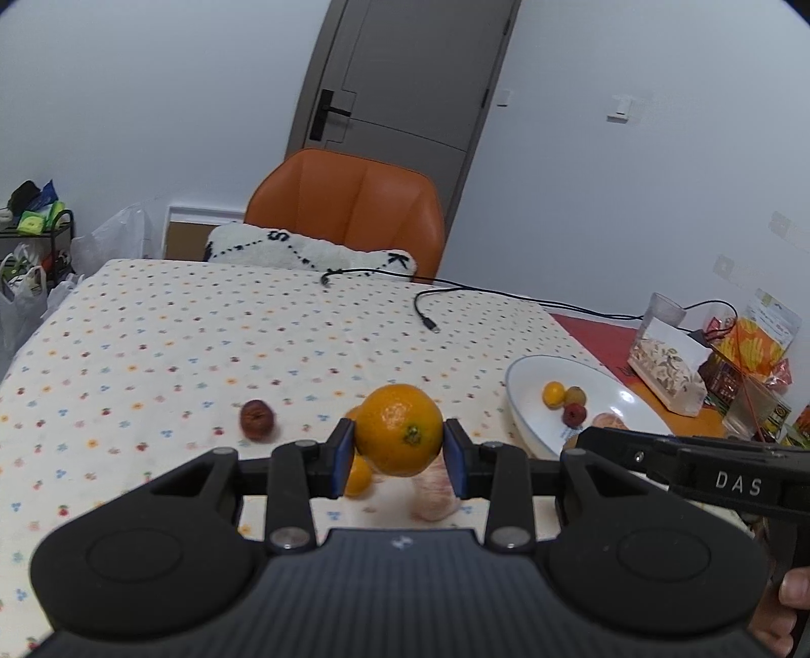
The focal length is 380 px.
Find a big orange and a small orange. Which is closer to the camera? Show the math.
Big orange: at (398, 425), depth ~ 14.1 cm
Small orange: at (364, 483), depth ~ 21.4 cm
Comparison: 14.1 < 21.4
Closer to the camera: big orange
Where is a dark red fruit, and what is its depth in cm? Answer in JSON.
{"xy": [257, 419], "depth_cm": 23.0}
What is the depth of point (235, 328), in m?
0.346
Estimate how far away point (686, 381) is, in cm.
43.2
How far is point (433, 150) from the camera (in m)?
1.659
